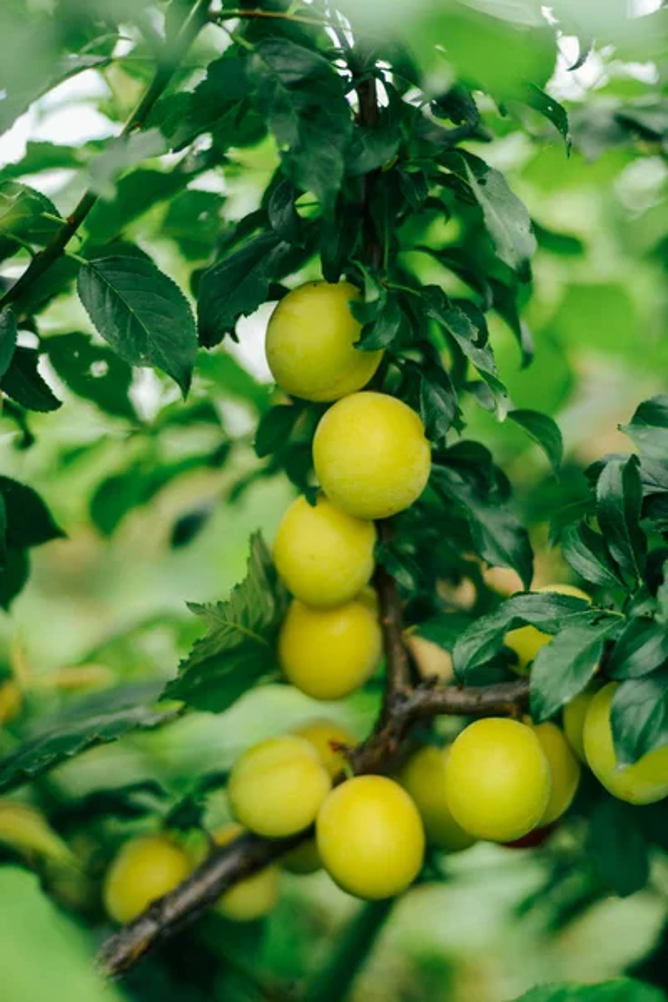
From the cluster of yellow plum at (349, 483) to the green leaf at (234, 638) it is 65 mm.
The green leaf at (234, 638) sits 447 mm from the camera.
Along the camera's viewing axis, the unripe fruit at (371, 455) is 405 mm out.
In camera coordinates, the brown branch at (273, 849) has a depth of 453 mm.
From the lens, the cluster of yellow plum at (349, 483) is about 415 mm away.
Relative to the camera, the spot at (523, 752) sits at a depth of 400 mm.
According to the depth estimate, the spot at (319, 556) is 434 mm from the camera.
